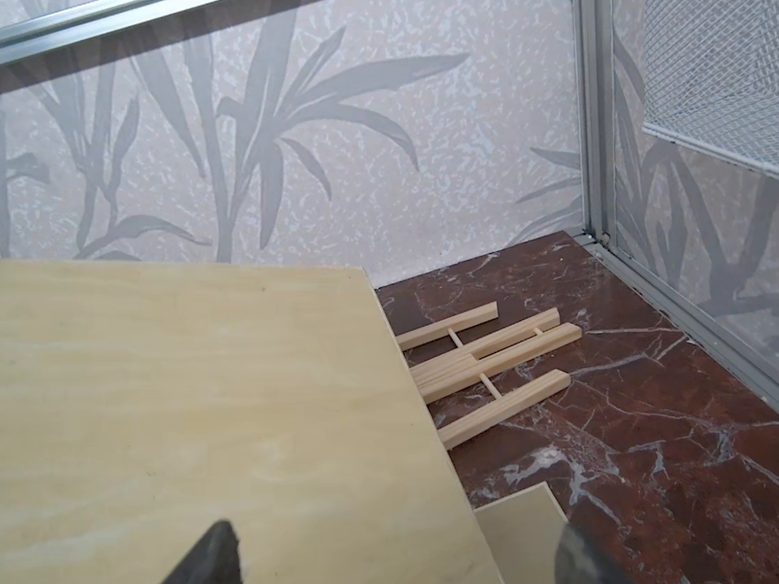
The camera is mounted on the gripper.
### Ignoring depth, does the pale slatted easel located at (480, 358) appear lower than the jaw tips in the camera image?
no

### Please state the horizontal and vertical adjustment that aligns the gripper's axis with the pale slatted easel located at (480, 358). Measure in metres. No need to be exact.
0.09 metres to the right; 0.21 metres down

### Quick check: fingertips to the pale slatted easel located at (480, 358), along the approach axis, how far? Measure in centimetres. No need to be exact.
34 centimetres

